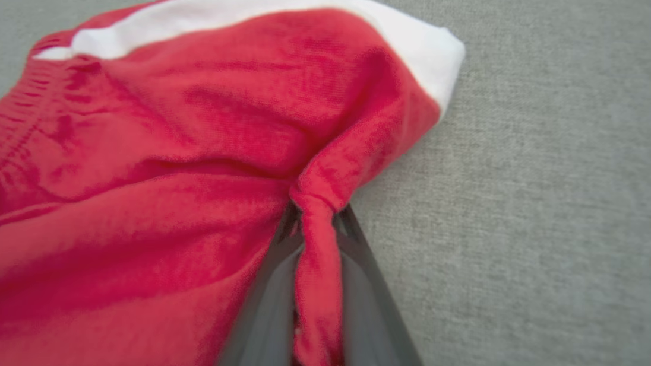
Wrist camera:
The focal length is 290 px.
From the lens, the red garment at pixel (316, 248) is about 7.2 centimeters away.
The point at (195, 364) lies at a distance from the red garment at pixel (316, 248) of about 4.4 centimeters.
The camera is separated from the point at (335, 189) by 8.0 centimeters.
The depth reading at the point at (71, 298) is 7.9 centimeters.
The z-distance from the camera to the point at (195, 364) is 7.4 centimeters.
